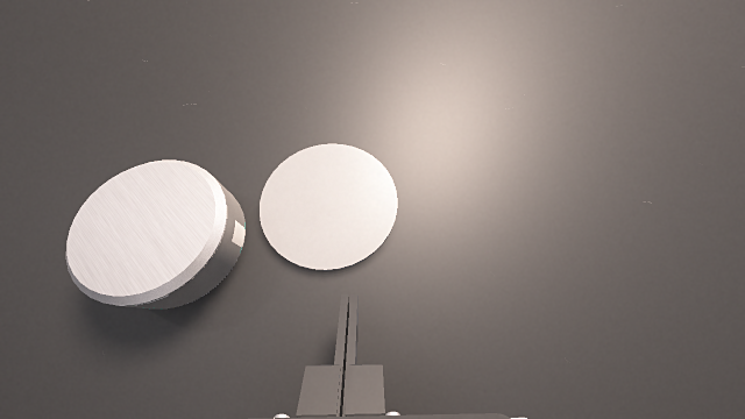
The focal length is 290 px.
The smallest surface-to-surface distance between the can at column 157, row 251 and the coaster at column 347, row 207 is 1.0 cm.
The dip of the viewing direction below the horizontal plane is 67°.
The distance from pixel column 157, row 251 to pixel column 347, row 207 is 10.7 cm.
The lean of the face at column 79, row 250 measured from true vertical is 90°.
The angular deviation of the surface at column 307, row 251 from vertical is 90°.
